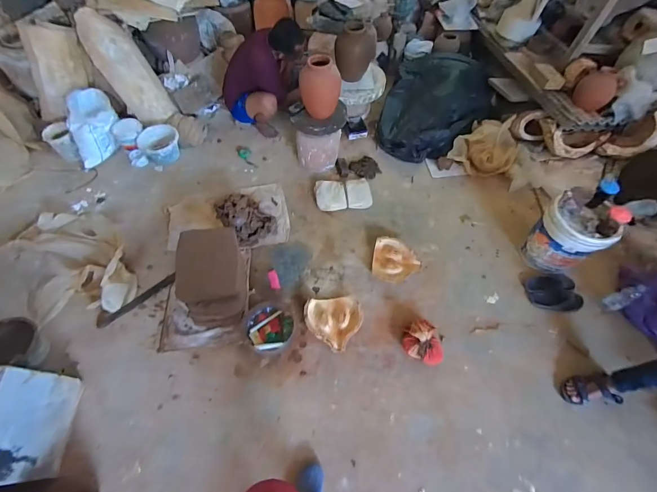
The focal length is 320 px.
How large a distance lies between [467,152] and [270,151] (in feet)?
4.185

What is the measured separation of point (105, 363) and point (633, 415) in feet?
7.403

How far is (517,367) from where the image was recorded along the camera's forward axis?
1434 mm

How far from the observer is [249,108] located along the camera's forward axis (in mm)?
1989

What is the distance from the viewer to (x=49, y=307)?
1.494 metres

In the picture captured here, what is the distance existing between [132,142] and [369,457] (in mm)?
2122

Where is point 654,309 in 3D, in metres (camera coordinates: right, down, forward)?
(1.504, 0.295, 1.463)

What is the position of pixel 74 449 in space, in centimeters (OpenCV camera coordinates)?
(-101.8, 81.7, 127.1)

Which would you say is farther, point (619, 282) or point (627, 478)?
point (619, 282)

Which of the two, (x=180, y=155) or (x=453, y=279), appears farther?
(x=180, y=155)

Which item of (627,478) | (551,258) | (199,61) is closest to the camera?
(627,478)

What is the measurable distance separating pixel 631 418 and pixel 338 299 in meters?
1.290

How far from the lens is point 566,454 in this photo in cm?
126.3

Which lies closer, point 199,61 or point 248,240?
point 248,240

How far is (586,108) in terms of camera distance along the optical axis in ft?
6.032

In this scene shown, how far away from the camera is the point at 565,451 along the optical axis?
1265 millimetres

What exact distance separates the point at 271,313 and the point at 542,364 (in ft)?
4.166

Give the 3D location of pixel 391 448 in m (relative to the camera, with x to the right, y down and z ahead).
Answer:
(0.254, 0.812, 1.271)

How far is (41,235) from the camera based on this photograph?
1721 millimetres

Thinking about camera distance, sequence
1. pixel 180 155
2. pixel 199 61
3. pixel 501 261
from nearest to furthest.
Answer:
pixel 501 261
pixel 180 155
pixel 199 61

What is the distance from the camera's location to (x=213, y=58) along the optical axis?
89.21 inches

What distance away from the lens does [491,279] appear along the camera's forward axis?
5.569 ft

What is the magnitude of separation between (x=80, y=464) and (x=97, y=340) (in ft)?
1.605
